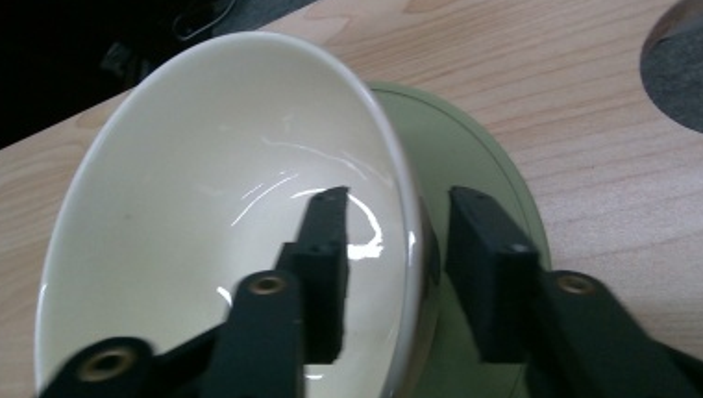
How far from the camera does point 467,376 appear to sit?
0.120 m

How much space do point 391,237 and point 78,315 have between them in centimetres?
9.0

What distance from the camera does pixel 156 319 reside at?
130 millimetres

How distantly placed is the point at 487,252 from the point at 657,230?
0.072 meters

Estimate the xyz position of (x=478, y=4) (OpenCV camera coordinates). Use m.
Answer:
(0.049, -0.075, 0.151)

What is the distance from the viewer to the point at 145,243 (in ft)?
0.446

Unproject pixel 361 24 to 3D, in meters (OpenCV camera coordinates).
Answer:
(0.005, -0.077, 0.178)

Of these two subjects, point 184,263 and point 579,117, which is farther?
point 184,263

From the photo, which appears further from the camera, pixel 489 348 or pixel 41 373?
pixel 41 373

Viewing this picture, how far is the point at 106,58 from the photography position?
1.244m

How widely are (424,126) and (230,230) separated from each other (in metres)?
0.087

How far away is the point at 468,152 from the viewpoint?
0.136 meters

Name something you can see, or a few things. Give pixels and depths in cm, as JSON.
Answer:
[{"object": "coaster", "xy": [465, 150], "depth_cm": 13.7}, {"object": "bowl", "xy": [187, 187], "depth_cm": 14.6}]

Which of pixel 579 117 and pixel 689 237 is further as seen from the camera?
pixel 579 117

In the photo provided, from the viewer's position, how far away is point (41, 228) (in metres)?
0.274

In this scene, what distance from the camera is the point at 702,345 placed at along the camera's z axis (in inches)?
3.88

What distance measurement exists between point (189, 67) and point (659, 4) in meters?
0.140

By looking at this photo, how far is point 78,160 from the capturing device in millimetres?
272
